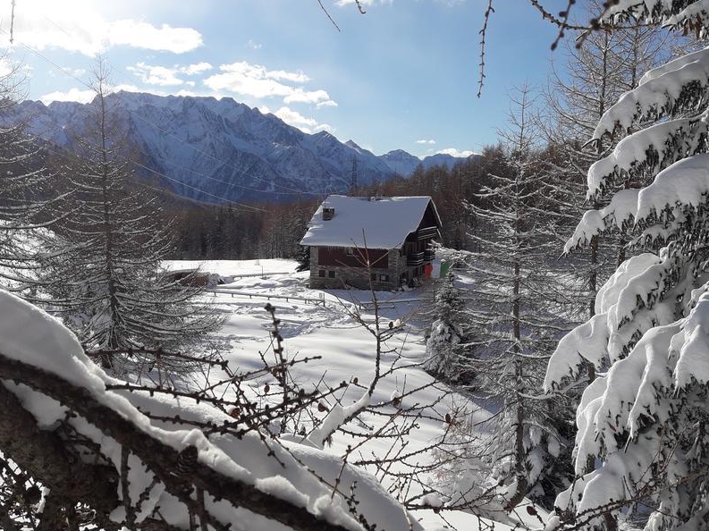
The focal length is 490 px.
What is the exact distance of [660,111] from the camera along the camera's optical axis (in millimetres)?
4801

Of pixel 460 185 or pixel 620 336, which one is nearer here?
pixel 620 336

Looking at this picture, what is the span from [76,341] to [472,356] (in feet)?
60.7

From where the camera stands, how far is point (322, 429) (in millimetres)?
3228

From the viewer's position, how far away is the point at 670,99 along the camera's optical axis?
15.5ft

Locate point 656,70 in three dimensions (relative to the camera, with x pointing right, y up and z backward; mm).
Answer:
(3198, 2064, -5034)

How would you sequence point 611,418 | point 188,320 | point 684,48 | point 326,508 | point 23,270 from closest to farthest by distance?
point 326,508, point 611,418, point 684,48, point 23,270, point 188,320

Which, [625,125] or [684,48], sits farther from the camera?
[684,48]

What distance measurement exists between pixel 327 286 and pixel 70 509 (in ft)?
113

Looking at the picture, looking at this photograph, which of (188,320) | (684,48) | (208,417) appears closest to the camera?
(208,417)

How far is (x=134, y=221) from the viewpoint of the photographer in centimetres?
1358

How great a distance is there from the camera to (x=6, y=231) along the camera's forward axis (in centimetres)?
1305

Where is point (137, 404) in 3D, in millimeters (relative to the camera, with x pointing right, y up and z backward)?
(-747, -480, -1697)

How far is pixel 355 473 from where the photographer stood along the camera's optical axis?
6.23 ft

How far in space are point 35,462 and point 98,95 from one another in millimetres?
15464

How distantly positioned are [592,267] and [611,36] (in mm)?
5693

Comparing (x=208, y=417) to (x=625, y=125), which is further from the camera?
(x=625, y=125)

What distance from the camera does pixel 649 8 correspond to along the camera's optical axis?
4.72m

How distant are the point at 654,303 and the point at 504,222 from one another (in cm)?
908

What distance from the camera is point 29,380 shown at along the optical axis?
1.35 m

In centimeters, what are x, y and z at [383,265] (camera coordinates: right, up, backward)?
(210, 3, -3486)

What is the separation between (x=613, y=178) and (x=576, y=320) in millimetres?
9167

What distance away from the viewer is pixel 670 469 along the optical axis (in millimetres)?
5142
